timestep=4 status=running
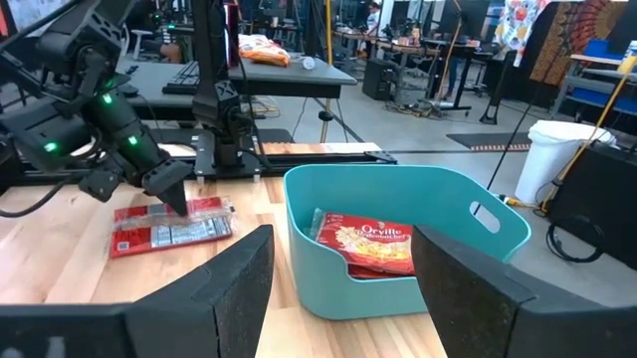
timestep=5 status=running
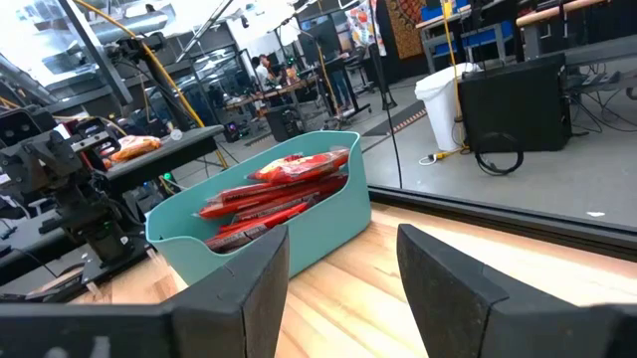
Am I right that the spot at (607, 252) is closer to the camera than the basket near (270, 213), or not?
yes

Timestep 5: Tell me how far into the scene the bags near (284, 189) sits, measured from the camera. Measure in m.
0.42 metres

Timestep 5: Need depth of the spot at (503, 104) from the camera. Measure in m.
2.04 metres

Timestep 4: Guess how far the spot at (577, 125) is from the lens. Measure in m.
2.22 metres

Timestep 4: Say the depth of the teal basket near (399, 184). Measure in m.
0.49 metres

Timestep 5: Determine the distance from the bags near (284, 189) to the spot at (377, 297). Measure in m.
0.18 metres

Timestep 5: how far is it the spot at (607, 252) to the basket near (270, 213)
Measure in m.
0.33 metres

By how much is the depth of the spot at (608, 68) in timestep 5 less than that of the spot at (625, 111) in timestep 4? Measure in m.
1.47 metres

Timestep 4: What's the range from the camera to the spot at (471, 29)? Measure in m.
3.99 metres

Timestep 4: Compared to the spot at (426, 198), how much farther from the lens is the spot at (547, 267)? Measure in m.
1.26 metres

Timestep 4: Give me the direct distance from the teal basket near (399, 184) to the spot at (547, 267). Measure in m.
1.79 metres

